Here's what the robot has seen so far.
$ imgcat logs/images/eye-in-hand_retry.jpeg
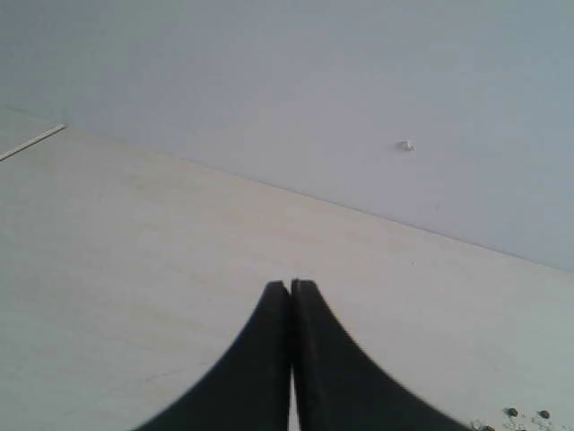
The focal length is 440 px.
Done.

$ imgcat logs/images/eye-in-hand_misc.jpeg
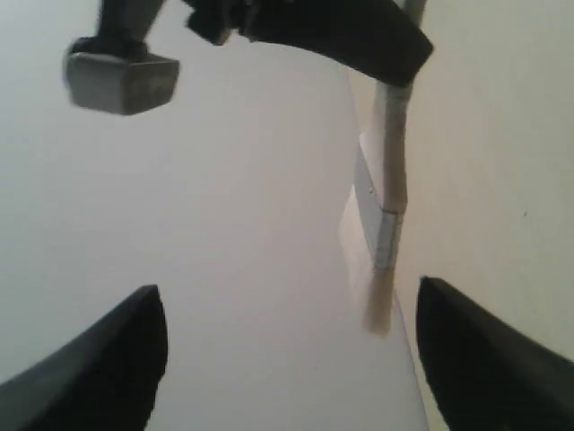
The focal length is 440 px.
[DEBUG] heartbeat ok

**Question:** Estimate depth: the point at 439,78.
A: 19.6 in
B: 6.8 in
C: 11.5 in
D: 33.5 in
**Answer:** A: 19.6 in

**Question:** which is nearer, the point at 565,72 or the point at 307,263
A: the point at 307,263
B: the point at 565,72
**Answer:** B: the point at 565,72

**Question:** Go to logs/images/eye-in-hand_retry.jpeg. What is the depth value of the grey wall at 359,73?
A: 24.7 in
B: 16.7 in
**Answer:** A: 24.7 in

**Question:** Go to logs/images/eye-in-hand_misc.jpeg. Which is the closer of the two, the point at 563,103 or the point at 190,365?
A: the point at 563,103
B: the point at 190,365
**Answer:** A: the point at 563,103

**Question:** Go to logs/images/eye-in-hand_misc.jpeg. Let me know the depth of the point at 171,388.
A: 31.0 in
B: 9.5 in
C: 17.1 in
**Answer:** C: 17.1 in

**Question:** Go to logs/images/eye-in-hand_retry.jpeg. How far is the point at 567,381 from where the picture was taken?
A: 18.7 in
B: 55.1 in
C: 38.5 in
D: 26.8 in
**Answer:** A: 18.7 in

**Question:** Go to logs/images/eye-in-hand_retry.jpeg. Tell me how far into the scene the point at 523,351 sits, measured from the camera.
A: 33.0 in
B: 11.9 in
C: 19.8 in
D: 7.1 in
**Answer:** C: 19.8 in

